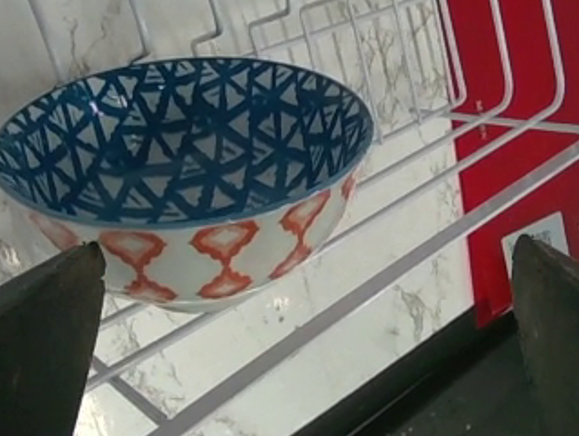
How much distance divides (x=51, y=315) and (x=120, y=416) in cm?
19.7

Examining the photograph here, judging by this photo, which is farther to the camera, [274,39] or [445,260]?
[445,260]

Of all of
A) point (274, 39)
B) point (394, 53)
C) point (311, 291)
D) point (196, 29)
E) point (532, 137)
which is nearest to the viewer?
point (196, 29)

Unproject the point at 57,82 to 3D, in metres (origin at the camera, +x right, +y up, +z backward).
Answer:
(-0.091, 0.053, -0.278)

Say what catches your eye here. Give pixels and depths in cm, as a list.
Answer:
- small bowl [182, 168]: 27.6 cm

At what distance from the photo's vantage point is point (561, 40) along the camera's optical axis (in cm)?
49.5

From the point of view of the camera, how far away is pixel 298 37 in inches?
13.68

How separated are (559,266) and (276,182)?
15.5 cm

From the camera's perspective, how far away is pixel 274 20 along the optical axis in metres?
0.341

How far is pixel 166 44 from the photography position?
0.306 meters

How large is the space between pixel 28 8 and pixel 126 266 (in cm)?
13.6

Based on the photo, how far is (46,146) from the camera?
241 mm

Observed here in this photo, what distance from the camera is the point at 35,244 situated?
27.9 centimetres

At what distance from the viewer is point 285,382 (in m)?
0.361

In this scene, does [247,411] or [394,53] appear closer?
[247,411]

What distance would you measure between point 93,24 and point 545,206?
12.94 inches

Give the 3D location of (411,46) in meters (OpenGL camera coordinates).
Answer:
(0.070, 0.099, -0.401)

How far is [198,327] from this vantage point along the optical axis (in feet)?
1.057
